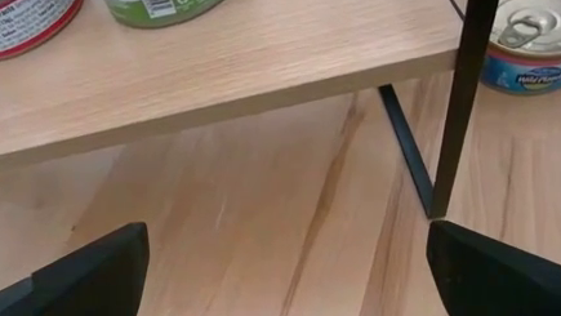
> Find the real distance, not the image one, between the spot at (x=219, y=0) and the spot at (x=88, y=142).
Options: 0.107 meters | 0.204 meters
0.107 meters
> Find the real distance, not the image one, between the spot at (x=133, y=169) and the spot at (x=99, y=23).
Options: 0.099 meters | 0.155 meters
0.155 meters
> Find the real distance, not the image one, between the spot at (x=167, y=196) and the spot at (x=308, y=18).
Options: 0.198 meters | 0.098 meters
0.198 meters
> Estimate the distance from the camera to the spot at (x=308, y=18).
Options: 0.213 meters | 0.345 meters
0.213 meters
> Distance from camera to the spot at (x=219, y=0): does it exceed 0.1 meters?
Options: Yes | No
Yes
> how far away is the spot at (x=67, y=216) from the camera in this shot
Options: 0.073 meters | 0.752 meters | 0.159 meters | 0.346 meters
0.346 meters
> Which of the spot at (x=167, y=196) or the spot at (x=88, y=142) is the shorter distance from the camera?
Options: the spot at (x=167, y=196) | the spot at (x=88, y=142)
the spot at (x=88, y=142)
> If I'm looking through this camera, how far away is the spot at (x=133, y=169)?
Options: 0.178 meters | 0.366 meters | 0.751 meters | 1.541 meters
0.366 meters
